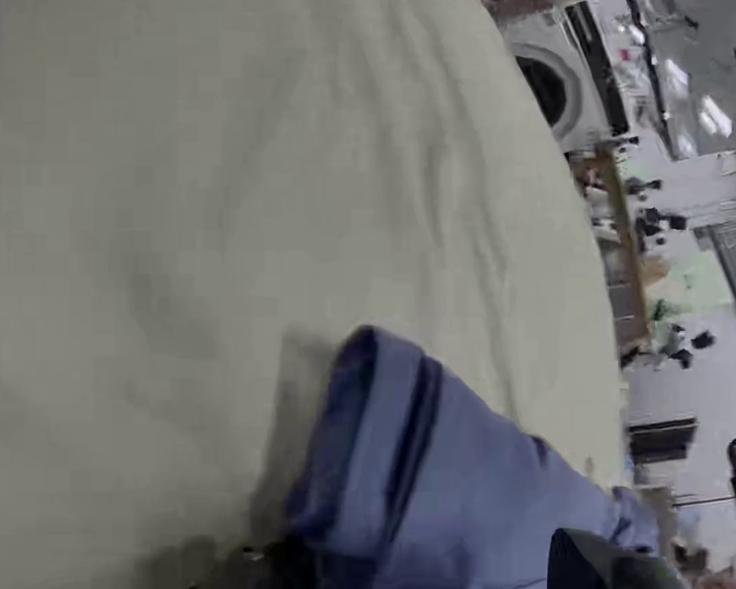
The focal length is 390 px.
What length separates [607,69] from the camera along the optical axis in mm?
1071

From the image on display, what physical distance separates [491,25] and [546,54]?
2.096 feet

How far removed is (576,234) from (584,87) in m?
0.840

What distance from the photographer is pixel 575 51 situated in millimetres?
1060

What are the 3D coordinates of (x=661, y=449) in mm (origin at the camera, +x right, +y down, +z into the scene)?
(3918, 1985, 3860)

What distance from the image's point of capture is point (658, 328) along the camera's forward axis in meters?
3.501

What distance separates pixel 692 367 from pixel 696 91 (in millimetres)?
5926

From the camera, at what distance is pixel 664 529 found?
2224 mm

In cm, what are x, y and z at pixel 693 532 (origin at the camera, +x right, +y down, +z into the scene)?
(426.1, 305.0, 315.1)

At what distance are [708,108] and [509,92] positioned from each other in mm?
8500

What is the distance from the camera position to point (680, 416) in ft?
12.261

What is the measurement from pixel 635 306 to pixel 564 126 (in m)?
1.251

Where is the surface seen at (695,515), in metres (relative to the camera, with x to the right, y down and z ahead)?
(4.321, 2.845, 3.250)

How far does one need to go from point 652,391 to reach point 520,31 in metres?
4.860

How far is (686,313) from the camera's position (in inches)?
152.42

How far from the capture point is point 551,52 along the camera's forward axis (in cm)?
109.7

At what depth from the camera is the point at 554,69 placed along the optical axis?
1149 millimetres

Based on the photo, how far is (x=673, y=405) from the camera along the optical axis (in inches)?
150.42
